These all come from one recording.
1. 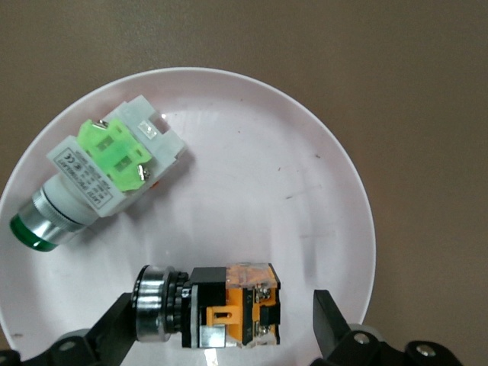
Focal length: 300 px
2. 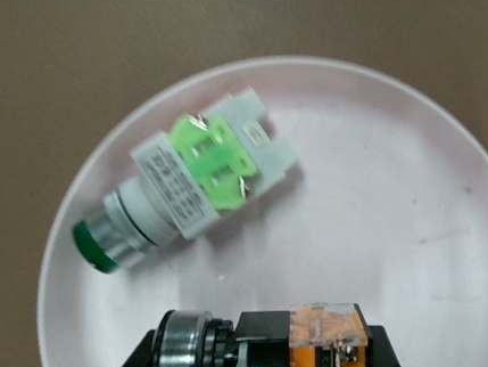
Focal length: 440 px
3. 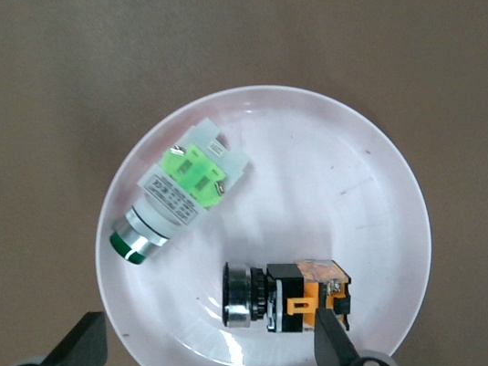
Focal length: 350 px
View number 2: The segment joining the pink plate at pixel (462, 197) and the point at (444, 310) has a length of five centimetres.
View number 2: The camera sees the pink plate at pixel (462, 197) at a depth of seventeen centimetres.
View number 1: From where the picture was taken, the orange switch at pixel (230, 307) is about thirteen centimetres away.
